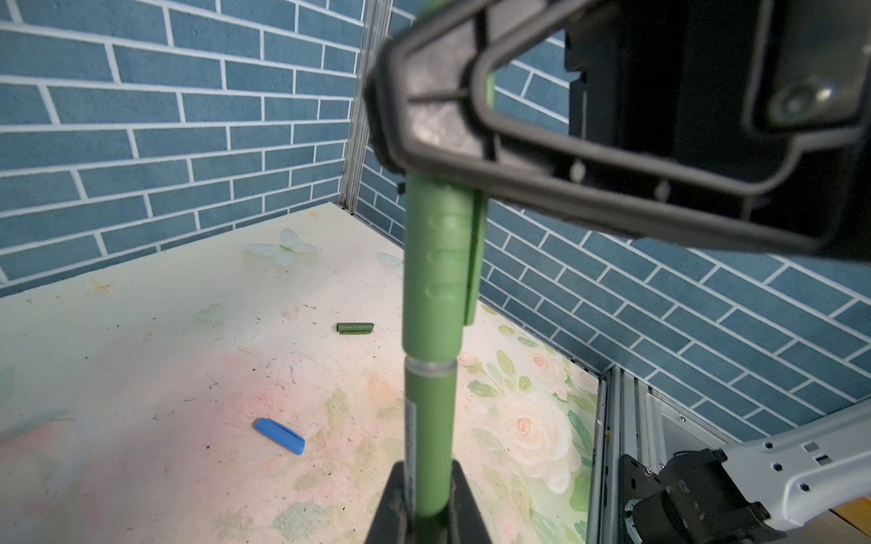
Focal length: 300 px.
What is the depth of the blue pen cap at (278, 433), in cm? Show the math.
Actual span ≈ 6.2 cm
Endpoints: (255, 419), (304, 448)
Span in pixels = √((304 − 255)² + (448 − 419)²) = 57 px
Depth = focal length × actual span / span in pixels = 300 × 6.2 / 57 = 32.6 cm
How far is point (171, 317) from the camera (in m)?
0.406
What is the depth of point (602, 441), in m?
0.494
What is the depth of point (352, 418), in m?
0.388
